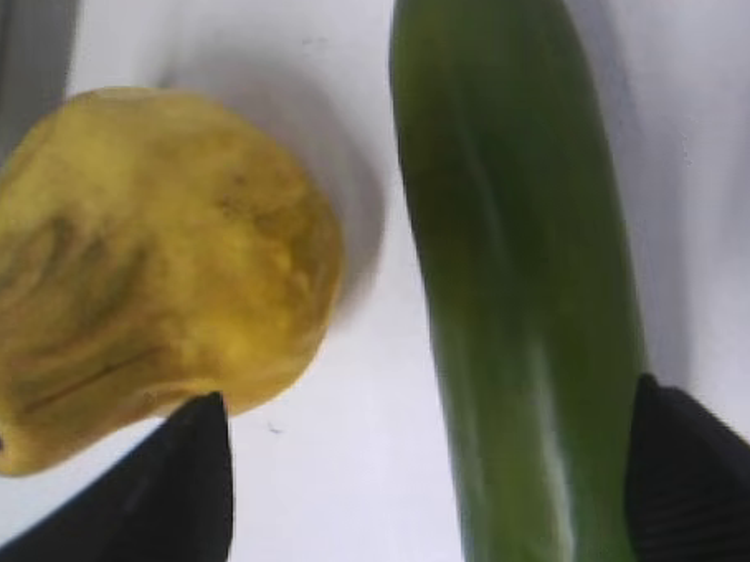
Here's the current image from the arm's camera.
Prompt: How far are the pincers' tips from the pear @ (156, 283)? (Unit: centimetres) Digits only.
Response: 5.9

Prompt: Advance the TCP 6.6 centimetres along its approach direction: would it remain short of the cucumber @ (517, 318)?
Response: no

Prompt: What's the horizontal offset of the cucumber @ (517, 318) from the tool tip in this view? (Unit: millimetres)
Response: 16 right

